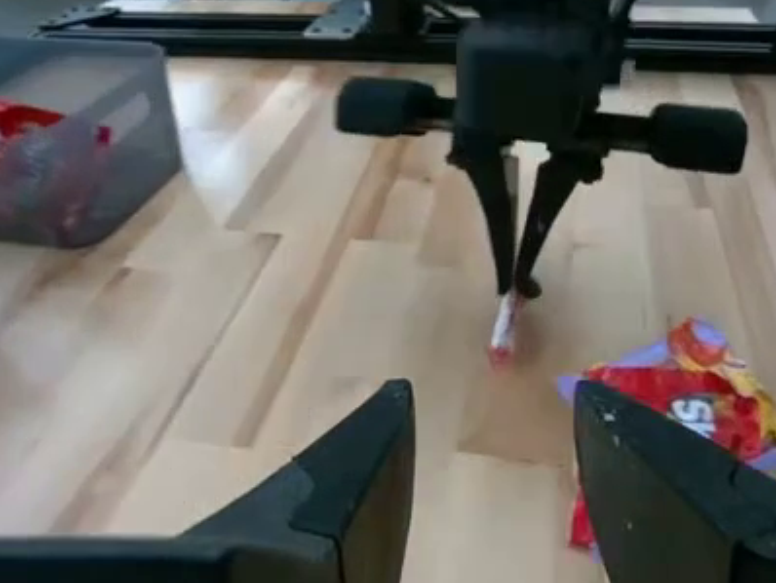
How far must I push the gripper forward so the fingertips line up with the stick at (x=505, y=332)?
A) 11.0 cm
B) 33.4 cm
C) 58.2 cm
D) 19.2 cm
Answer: D
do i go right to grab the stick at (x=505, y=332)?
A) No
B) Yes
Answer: B
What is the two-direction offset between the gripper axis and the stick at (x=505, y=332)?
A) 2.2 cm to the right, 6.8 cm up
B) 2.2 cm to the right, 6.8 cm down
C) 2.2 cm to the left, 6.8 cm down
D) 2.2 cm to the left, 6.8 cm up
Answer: B
